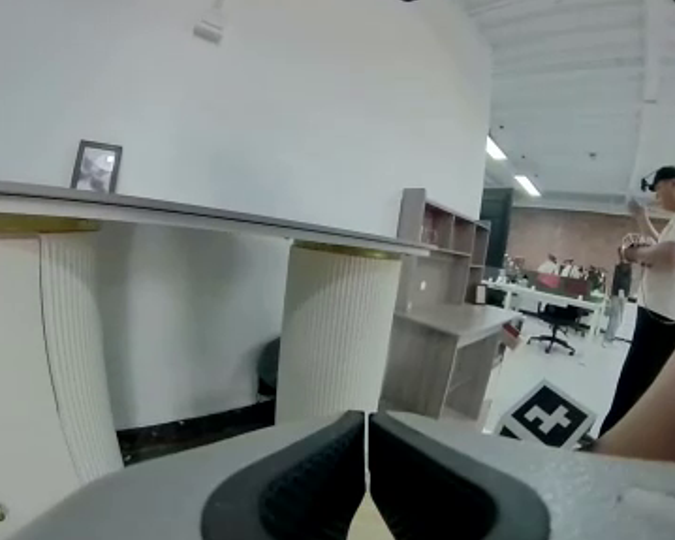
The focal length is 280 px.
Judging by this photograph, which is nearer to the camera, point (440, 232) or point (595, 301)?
point (440, 232)

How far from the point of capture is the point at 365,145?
1.18 metres

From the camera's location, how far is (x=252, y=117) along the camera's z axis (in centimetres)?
85.6

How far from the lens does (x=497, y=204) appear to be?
228.0cm

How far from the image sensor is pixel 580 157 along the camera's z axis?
3.39 meters

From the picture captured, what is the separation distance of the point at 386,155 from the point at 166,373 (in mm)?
1255

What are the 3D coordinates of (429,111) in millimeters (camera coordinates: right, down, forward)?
(513, -916, 1449)

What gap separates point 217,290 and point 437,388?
1.03 meters

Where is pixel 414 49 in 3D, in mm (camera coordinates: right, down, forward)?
(397, -1218, 1292)

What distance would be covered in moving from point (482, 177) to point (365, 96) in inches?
53.32

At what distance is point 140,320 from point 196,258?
0.818 ft

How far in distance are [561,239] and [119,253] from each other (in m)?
6.50

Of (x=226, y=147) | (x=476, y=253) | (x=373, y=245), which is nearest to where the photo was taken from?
(x=373, y=245)

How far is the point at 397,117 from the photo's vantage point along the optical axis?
128.4 cm

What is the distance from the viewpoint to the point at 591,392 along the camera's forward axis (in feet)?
6.85

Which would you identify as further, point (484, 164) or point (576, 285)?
point (576, 285)

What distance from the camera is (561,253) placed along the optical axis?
4.68 metres

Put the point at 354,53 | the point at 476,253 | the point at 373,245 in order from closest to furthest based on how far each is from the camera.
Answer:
1. the point at 373,245
2. the point at 354,53
3. the point at 476,253

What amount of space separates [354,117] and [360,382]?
3.384 ft

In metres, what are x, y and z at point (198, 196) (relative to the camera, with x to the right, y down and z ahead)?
(-0.417, -0.219, 0.800)

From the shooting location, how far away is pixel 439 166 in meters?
1.58

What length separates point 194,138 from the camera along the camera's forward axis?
0.76 m

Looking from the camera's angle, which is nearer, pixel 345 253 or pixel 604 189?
pixel 345 253
